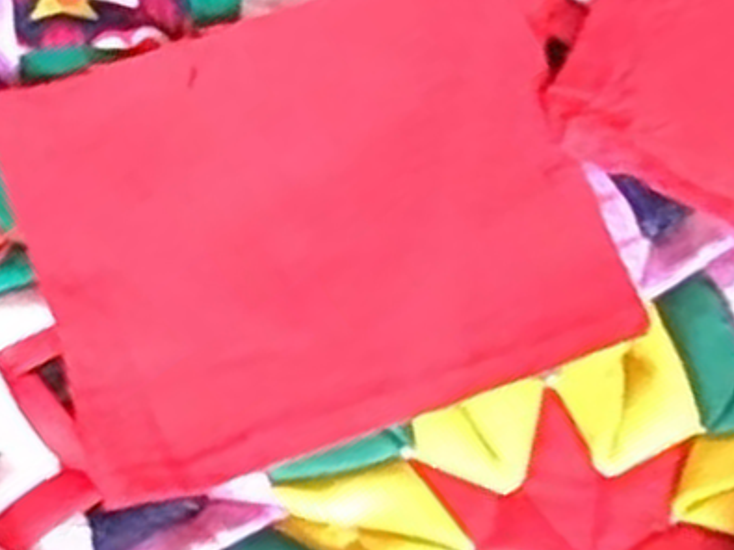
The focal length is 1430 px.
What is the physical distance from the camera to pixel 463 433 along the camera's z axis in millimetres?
184

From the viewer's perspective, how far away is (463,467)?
0.603ft

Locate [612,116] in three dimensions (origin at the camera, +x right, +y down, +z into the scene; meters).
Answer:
(0.030, -0.021, 0.193)

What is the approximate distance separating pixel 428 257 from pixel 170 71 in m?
0.040

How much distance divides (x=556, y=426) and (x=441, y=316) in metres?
0.020

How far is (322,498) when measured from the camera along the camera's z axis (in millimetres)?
178

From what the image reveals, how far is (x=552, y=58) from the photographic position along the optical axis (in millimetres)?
199

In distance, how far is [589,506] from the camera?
18.6 centimetres

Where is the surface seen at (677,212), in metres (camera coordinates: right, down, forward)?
(0.038, -0.008, 0.195)

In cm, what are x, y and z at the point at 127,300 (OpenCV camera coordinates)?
(-3.0, 0.3, 17.6)

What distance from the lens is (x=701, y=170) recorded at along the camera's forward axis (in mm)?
194

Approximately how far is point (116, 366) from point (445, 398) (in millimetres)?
41

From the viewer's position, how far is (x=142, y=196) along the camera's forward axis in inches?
7.10

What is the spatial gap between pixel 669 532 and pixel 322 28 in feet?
0.249

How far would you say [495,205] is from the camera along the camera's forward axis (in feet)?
0.619

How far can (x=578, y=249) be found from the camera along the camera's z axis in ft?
0.626
